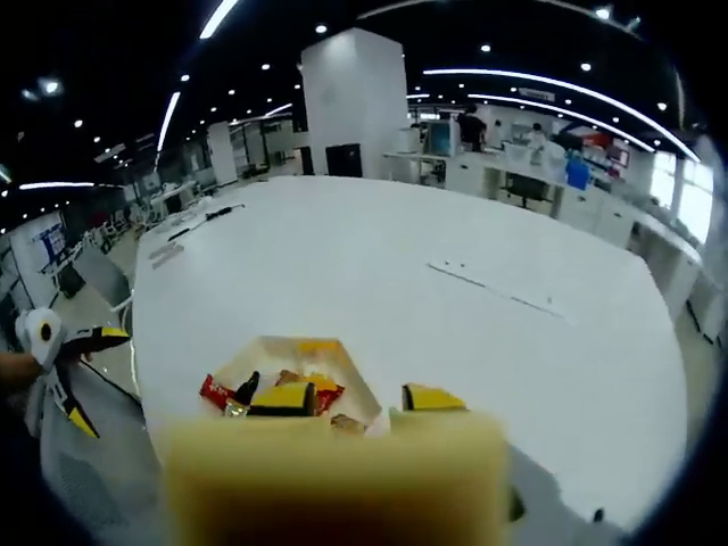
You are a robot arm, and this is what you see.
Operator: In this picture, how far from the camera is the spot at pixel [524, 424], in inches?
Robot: 7.3 in
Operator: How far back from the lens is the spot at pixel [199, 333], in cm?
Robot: 35.4 cm
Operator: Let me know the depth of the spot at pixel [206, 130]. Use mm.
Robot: 3901 mm
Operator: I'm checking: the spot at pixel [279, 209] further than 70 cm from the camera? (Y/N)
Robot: Y
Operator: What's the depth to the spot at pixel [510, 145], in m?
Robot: 1.555 m
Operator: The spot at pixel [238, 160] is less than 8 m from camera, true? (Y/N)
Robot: Y
